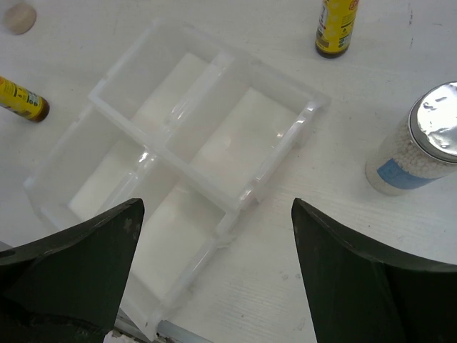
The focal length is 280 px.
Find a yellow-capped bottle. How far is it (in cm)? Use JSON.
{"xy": [337, 18], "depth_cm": 31.2}
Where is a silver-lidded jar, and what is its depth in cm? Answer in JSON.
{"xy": [416, 155], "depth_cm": 21.4}
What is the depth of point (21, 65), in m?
0.508
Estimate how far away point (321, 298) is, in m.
0.105
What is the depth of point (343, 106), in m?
0.360
